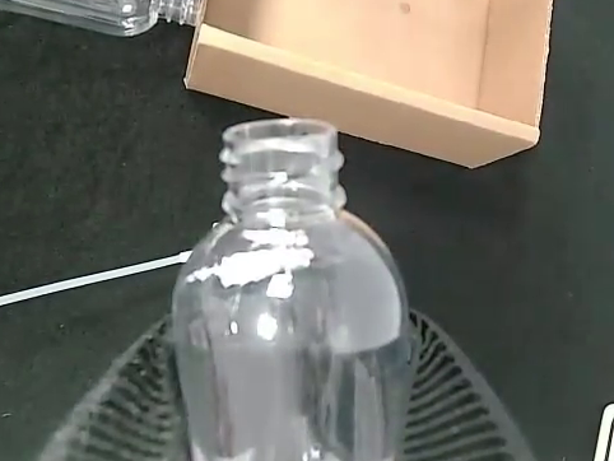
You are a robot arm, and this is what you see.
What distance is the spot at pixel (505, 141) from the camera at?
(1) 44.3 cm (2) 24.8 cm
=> 2
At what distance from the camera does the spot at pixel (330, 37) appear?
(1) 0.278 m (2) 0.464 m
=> 1
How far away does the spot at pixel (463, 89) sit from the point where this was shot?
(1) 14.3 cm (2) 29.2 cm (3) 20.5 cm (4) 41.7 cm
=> 2
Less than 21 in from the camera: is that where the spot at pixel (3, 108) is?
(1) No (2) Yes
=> 2
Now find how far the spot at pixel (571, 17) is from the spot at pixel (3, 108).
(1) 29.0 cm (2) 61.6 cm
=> 1
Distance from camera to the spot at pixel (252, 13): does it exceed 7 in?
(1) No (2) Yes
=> 2
